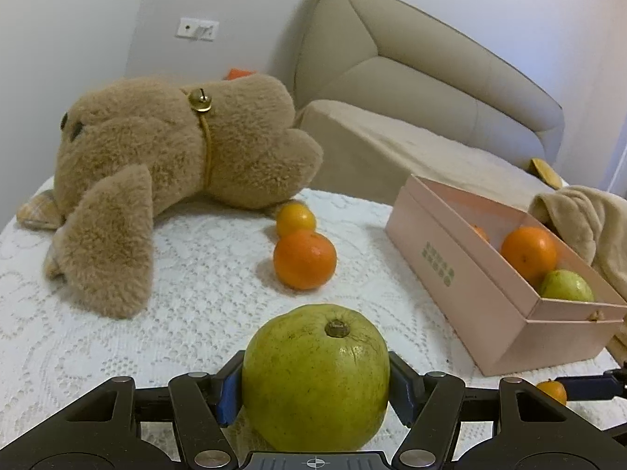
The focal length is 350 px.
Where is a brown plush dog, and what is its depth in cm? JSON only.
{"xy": [141, 144], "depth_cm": 18.3}
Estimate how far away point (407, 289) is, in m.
0.273
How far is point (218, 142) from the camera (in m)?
0.232
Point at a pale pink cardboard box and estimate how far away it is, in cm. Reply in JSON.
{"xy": [513, 331], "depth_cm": 18.9}
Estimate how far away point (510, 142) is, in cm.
166.9
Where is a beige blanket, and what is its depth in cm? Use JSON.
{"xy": [577, 211], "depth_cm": 34.2}
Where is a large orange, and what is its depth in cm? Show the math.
Pixel: (304, 259)
Opposite edges: (273, 260), (336, 260)
Size in pixels = 336 - 273 = 63 px
True size ≈ 4.1 cm
Distance = focal length · true size / size in pixels = 350 · 4.1 / 63 = 22.8 cm
